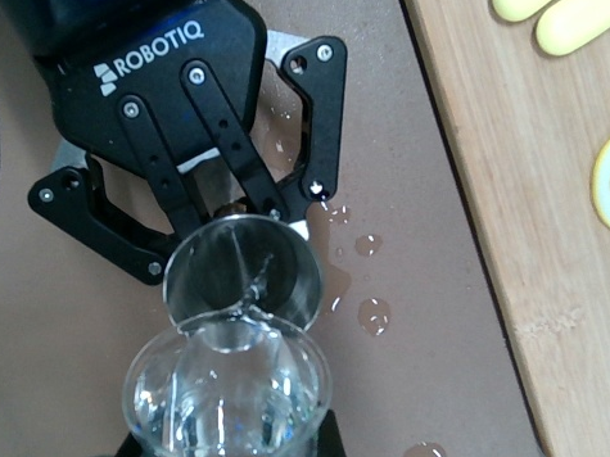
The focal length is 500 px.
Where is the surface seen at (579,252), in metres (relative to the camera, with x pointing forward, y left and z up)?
(0.254, -0.136, -0.012)

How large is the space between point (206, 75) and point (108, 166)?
0.470ft

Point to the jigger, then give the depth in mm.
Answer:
(242,283), 159 mm

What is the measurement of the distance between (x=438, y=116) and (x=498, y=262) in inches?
3.15

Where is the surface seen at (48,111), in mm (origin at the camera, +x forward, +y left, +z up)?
(258, 136, 62)

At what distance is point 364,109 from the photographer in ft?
0.849

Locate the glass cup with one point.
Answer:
(231, 426)

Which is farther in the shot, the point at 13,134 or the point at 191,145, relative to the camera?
the point at 13,134

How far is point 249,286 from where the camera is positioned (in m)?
0.159

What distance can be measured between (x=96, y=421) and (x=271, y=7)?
0.254 m

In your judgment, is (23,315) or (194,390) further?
(23,315)

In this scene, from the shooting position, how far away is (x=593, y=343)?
0.262 meters

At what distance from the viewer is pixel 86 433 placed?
28.8cm

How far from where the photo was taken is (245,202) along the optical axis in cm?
18.5

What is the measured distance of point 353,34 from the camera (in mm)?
253

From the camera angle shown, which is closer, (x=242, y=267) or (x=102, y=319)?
(x=242, y=267)

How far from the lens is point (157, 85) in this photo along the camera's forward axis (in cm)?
14.2

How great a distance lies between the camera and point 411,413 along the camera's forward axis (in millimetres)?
286

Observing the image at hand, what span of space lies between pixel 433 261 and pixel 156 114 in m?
0.177
